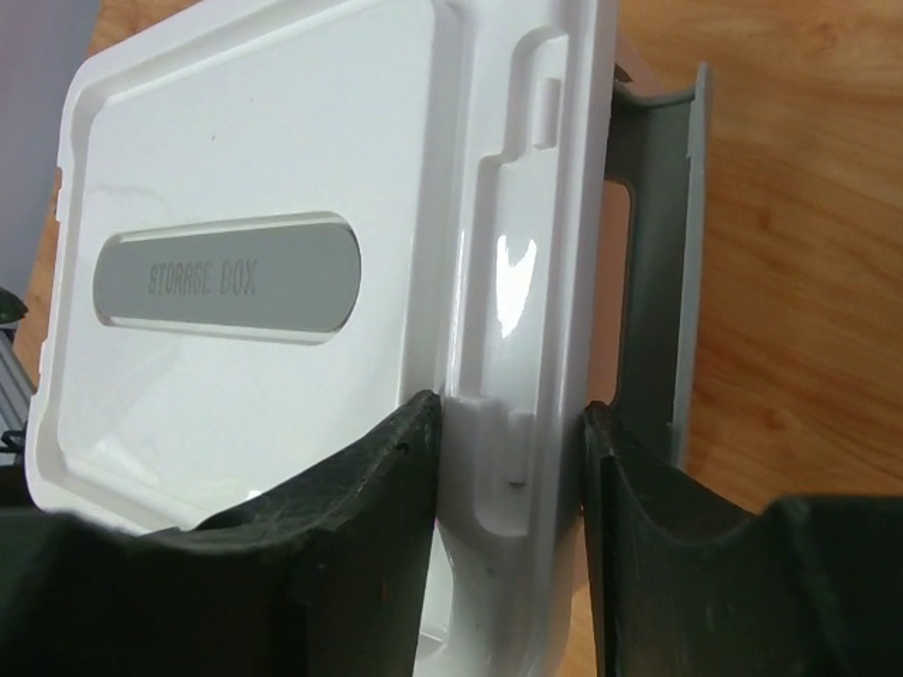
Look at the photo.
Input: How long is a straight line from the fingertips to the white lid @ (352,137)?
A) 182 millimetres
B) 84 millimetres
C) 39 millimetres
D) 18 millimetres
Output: B
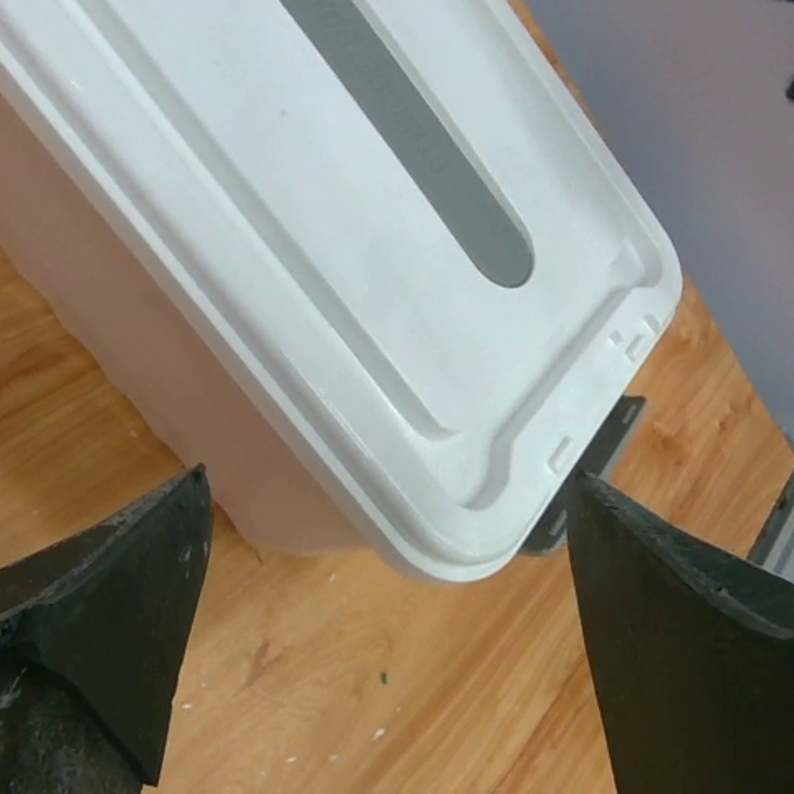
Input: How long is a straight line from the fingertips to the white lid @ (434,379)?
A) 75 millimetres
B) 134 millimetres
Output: A
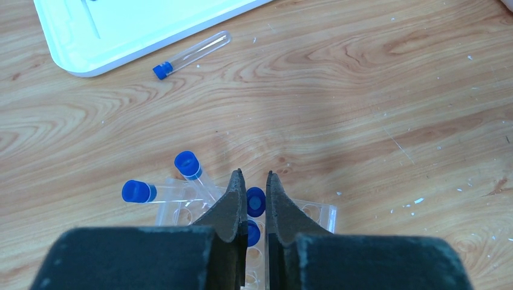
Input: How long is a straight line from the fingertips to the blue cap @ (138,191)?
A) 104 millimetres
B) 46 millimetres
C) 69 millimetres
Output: C
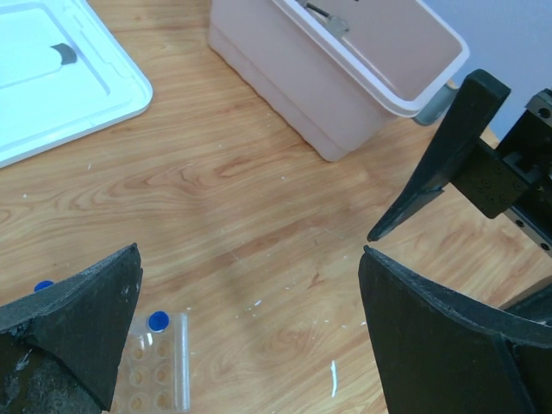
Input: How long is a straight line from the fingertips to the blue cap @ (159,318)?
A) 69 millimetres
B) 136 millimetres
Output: B
